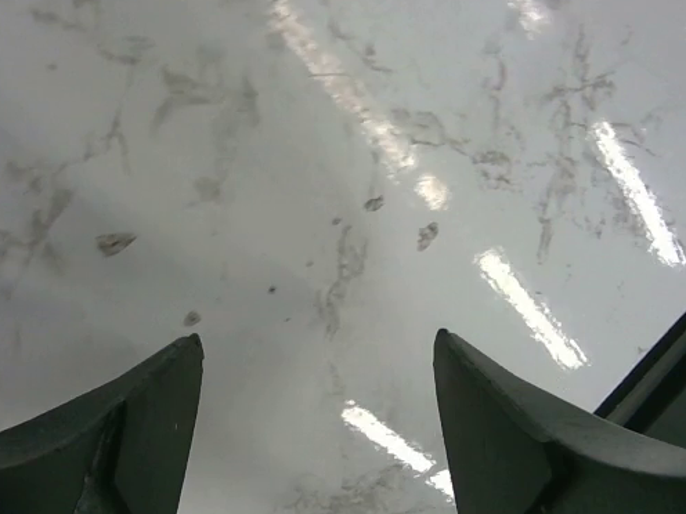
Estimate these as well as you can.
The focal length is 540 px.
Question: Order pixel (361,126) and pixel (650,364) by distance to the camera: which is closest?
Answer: The closer one is pixel (361,126).

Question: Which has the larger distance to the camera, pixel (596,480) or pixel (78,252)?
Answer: Pixel (78,252) is more distant.

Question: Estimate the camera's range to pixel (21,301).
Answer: 0.149 m, roughly.

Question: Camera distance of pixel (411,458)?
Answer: Looks like 0.224 m.

